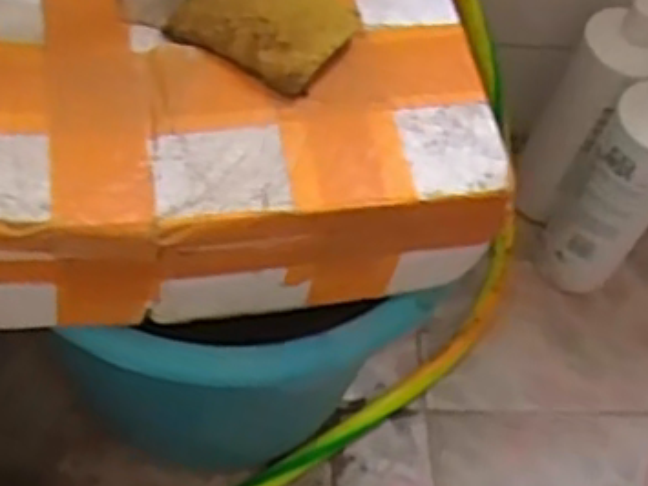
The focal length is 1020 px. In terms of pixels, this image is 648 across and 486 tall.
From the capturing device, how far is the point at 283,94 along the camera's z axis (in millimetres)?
548

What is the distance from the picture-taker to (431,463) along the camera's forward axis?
884mm

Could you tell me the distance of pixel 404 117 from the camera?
55.3 centimetres

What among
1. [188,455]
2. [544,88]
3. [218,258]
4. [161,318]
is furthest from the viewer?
[544,88]

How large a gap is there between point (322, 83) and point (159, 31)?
9.8 centimetres

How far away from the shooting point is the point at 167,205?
1.662 feet

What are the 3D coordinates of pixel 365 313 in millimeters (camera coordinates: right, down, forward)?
(24, 41, 609)

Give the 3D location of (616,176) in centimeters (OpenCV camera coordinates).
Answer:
(23.3, -5.4, 84.2)

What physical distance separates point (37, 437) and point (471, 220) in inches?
18.25

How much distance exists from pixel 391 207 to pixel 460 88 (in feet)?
0.293

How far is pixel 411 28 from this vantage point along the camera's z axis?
0.583 metres

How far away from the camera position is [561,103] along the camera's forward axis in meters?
0.990

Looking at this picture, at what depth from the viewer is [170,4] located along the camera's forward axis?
57.7cm

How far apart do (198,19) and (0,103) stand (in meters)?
0.123

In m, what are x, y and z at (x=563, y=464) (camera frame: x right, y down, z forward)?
(0.199, 0.185, 0.887)

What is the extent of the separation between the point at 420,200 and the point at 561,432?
444mm

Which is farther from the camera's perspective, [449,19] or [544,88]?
[544,88]

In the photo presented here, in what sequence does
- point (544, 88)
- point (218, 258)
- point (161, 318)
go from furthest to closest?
point (544, 88)
point (161, 318)
point (218, 258)

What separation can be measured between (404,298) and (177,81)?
18.7cm

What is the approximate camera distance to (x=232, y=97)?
0.547 meters

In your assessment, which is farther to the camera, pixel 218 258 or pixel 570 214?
pixel 570 214

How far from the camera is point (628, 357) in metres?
0.950
